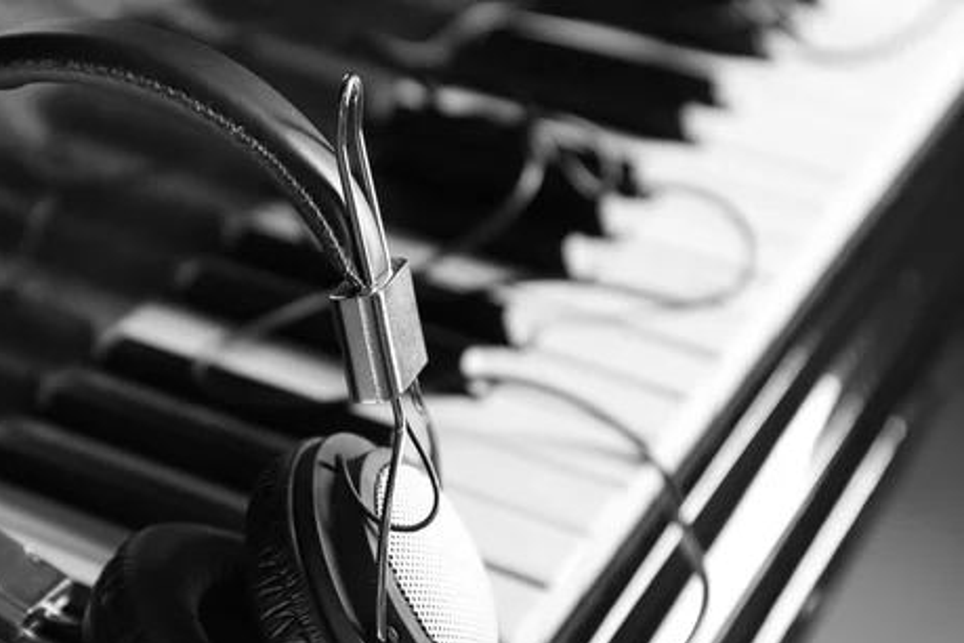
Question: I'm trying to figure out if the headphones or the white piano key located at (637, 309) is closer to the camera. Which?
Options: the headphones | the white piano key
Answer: the headphones

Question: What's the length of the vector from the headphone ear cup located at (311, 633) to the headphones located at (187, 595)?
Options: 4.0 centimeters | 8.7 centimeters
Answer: 4.0 centimeters

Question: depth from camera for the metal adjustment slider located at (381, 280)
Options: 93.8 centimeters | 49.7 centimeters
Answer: 49.7 centimeters

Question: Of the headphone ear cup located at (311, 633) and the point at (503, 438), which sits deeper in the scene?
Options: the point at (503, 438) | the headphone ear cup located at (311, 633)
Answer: the point at (503, 438)

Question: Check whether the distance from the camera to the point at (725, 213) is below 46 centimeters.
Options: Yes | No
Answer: No

